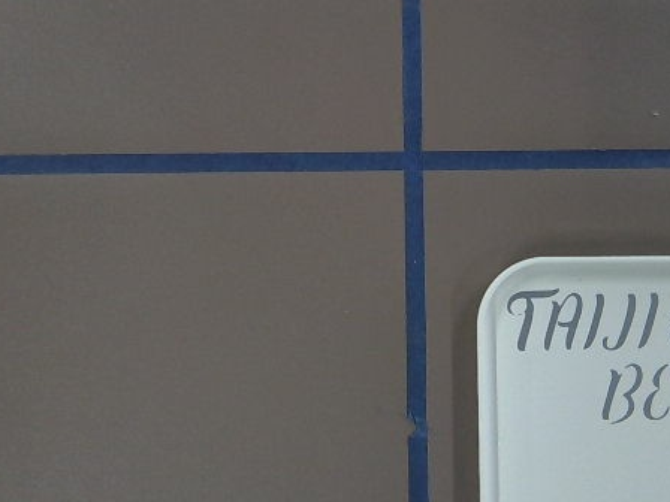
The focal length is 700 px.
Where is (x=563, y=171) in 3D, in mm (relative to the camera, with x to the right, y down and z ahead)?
(119, -42, 353)

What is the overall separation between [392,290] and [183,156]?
128 millimetres

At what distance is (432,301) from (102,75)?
20.6 centimetres

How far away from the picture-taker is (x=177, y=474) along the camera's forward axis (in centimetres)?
36.4

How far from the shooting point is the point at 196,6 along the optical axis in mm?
361

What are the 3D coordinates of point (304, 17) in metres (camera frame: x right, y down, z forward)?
(-0.016, -0.122, 0.359)

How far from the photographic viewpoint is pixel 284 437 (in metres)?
0.361

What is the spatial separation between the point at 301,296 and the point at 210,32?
0.475 ft

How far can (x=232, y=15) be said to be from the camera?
361mm

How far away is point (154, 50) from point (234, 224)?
9.9cm

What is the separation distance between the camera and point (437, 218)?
356 mm

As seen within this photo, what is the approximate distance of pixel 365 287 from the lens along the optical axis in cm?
35.9

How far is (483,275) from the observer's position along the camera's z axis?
0.355 meters

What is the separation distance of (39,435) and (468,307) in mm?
227

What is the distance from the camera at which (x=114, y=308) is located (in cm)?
36.5

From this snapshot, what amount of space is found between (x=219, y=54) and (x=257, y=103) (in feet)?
0.107

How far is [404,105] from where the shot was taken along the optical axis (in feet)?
1.171

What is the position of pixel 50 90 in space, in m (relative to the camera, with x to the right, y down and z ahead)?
(-0.146, -0.083, 0.366)
